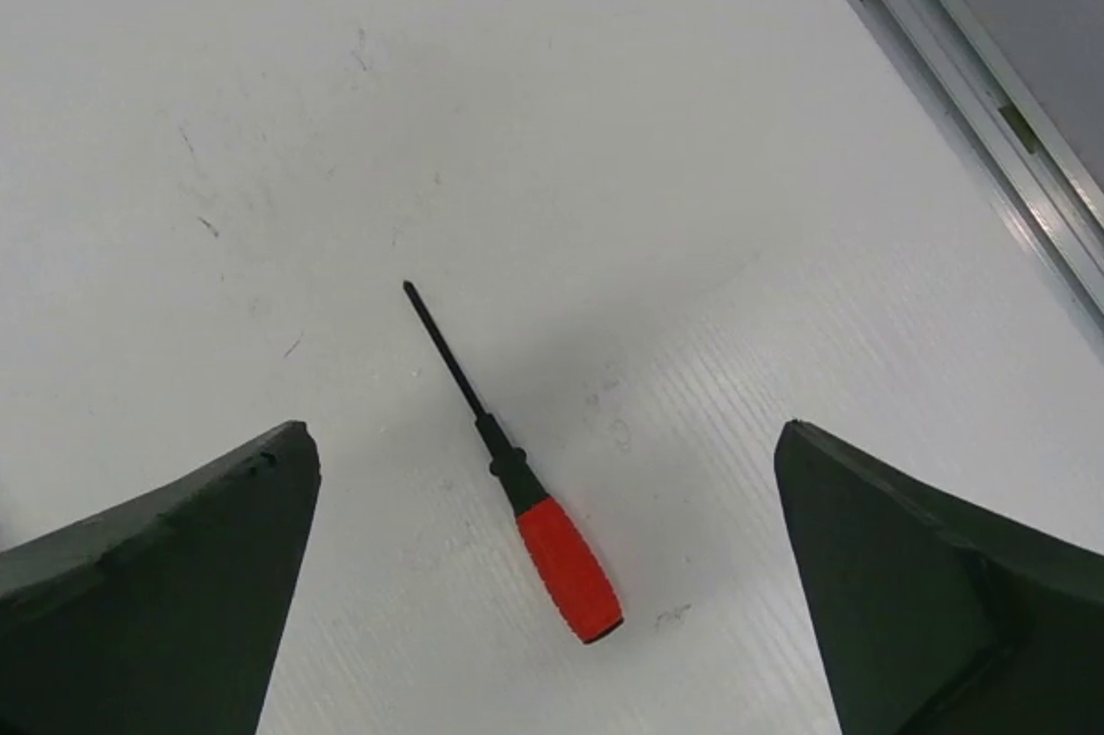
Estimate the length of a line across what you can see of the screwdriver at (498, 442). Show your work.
Physical size ~ 16.5 cm
Opposite edges: (410, 283), (606, 635)
Size in the image = sqrt((606 - 410)**2 + (635 - 283)**2) = 403 px
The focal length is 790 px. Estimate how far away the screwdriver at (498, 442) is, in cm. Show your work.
Depth = focal length * physical size / size in the image = 790 * 16.5 / 403 = 32.3 cm
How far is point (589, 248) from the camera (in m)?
0.340
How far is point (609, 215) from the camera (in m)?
0.341
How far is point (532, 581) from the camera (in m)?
0.323
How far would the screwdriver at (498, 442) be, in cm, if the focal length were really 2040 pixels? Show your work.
Depth = focal length * physical size / size in the image = 2040 * 16.5 / 403 = 83.5 cm
